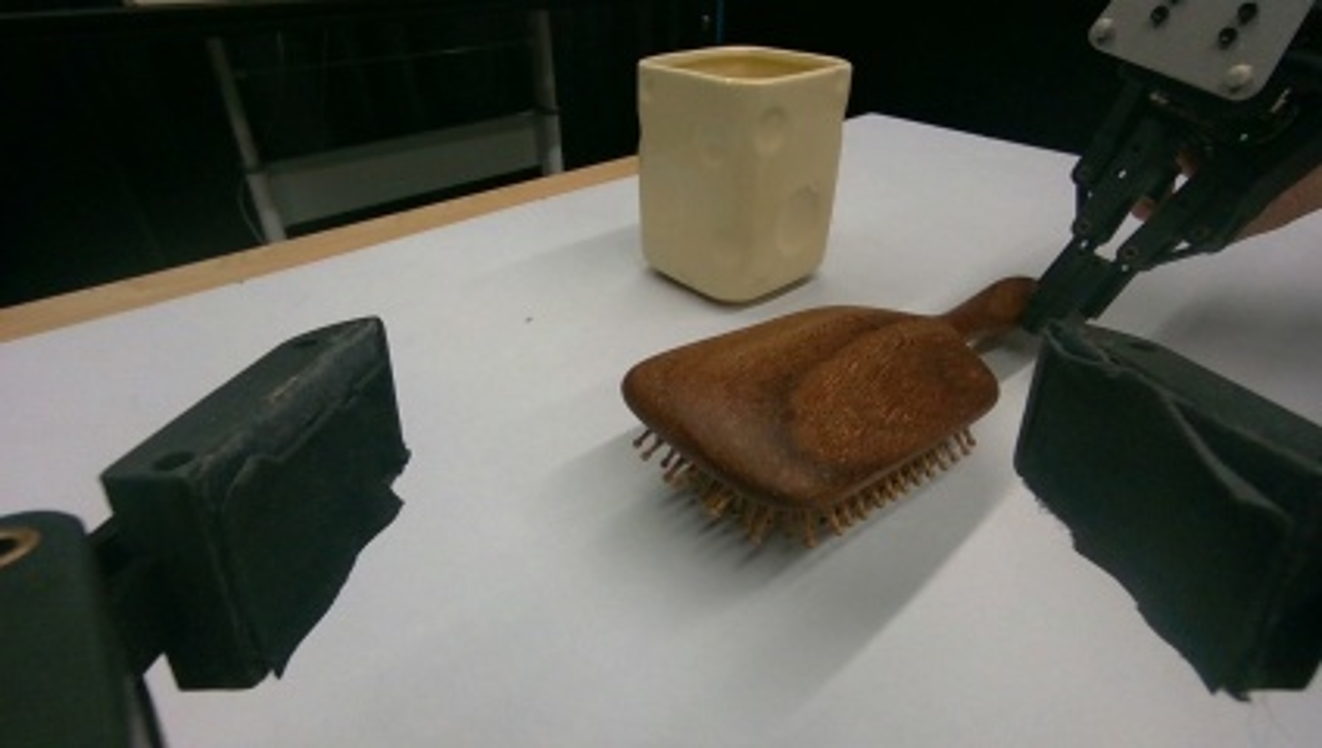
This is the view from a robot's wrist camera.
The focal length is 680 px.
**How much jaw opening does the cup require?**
approx. 9.8 cm

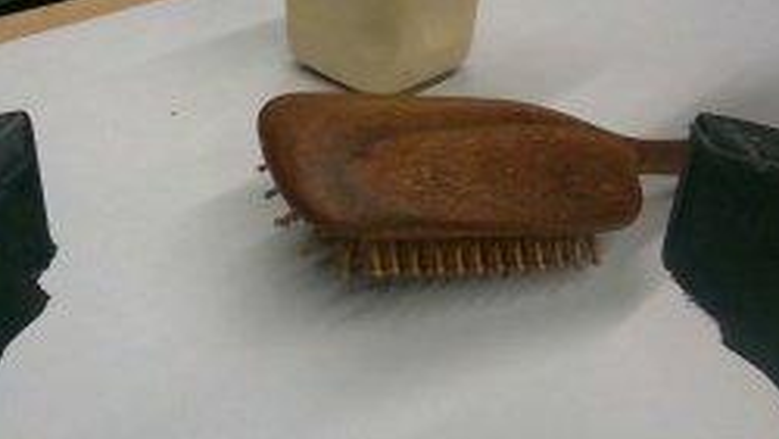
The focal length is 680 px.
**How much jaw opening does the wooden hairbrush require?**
approx. 6.4 cm

